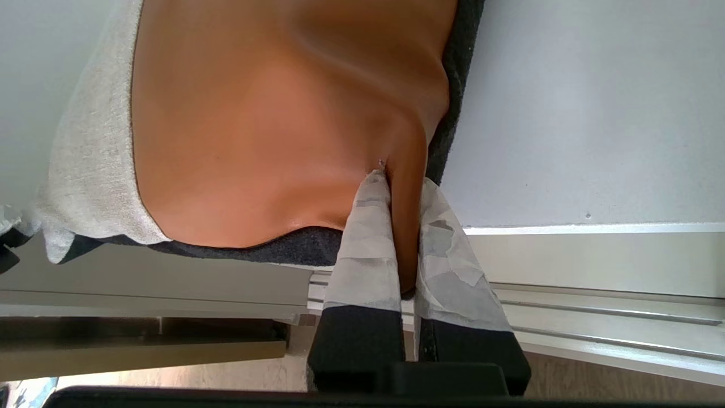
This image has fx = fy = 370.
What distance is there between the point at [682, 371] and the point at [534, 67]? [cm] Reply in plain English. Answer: Around 53.7 centimetres, point to point.
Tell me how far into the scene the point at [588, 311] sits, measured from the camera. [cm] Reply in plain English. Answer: Depth: 54.8 centimetres.
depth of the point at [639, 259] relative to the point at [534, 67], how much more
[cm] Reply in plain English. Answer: Roughly 31.8 centimetres farther from the camera.
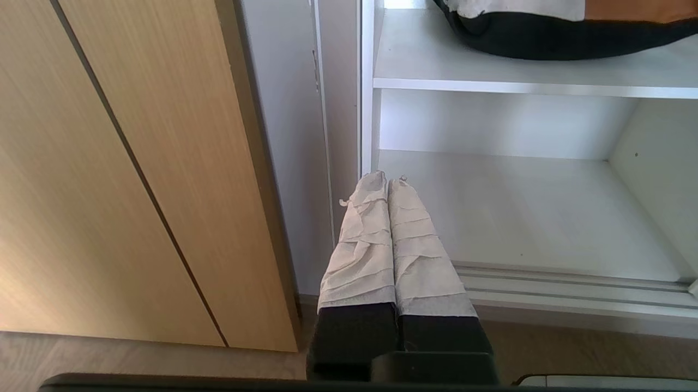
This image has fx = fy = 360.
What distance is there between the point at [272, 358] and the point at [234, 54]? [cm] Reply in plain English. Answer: Around 63.4 centimetres, point to point.
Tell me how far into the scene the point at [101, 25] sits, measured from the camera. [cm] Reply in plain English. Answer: Depth: 34.8 centimetres.
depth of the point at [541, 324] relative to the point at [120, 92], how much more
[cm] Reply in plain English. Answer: Roughly 41.5 centimetres farther from the camera.
